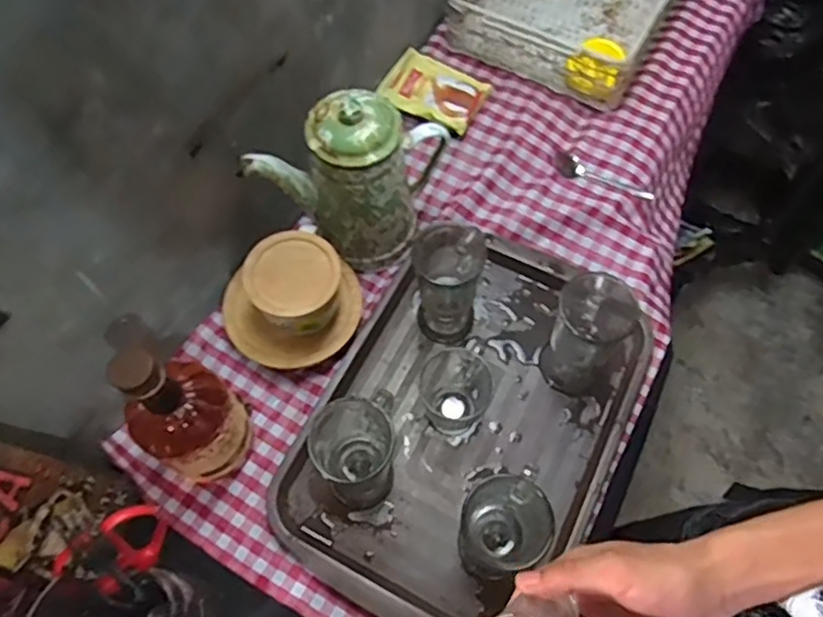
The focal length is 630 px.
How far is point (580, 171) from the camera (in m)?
0.79
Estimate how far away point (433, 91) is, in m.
0.83
